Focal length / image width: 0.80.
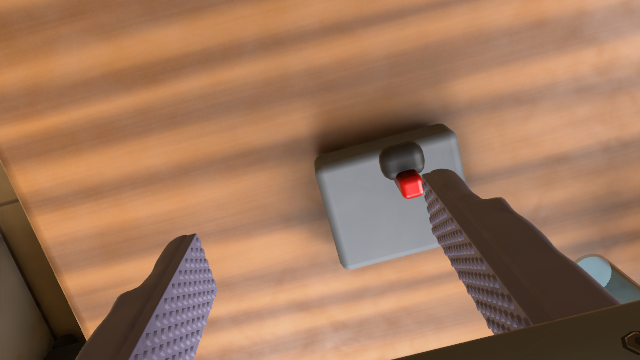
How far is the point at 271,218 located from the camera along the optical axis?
1.563 feet

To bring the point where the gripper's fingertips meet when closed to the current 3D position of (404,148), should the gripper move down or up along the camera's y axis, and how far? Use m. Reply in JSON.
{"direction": "up", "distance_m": 0.038}

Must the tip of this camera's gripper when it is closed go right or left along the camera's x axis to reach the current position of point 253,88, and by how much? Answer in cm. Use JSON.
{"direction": "left", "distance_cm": 5.5}

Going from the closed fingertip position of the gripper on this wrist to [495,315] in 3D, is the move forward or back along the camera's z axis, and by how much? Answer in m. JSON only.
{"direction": "back", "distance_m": 0.070}

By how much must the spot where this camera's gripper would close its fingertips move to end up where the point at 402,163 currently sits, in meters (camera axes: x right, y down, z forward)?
(0.052, -0.029, 0.131)

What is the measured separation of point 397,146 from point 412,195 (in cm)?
3.3

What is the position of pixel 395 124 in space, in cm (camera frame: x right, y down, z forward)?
(6.6, -4.9, 45.4)

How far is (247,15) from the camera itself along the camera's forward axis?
42.1 cm

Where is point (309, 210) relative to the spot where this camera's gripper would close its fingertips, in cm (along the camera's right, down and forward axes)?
(-0.8, 0.9, 29.1)

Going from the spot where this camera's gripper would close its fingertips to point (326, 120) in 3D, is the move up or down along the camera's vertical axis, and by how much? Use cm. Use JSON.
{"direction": "up", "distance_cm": 7.1}

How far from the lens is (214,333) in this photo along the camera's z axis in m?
0.512

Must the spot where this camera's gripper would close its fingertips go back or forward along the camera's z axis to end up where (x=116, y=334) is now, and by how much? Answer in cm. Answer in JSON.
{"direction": "back", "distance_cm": 6.1}

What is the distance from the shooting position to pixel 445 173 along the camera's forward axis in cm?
17.1

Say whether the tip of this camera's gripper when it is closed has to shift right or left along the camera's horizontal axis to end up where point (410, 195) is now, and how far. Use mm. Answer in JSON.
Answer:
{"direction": "right", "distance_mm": 55}

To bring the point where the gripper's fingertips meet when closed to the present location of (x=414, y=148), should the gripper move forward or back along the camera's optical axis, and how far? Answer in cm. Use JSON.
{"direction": "forward", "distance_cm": 13.1}

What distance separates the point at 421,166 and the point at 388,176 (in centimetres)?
2.1

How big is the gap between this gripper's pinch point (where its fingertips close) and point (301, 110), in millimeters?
274

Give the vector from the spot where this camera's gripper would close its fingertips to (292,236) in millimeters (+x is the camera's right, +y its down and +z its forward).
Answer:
(-24, 34, 298)

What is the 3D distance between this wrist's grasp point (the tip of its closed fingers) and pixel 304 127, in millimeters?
275

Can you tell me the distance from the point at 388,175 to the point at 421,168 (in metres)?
0.021
